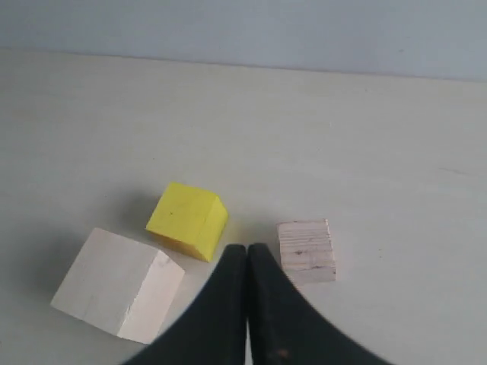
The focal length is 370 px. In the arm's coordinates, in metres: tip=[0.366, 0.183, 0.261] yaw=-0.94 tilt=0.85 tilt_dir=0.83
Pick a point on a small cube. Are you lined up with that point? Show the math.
Small cube: pixel (305, 242)
Going straight down, the gripper lands at: (298, 332)
Gap right in the picture ≈ 0.014 m
Gap up in the picture ≈ 0.075 m
Picture right, in the arm's axes = (cos(yaw), sin(yaw)) = (cos(-0.94), sin(-0.94)) = (0.590, -0.808)
Picture up, in the arm's axes = (-sin(yaw), cos(yaw)) = (0.808, 0.590)
Move = gap right * picture right + gap up * picture up = 0.014 * (0.590, -0.808) + 0.075 * (0.808, 0.590) = (0.069, 0.033) m
New position = tip + move = (0.366, 0.183) + (0.069, 0.033) = (0.435, 0.216) m
Length of the move = sqrt(0.069^2 + 0.033^2) = 0.076 m
Lined up (within 0.02 m)? 0.076 >= 0.02, so no
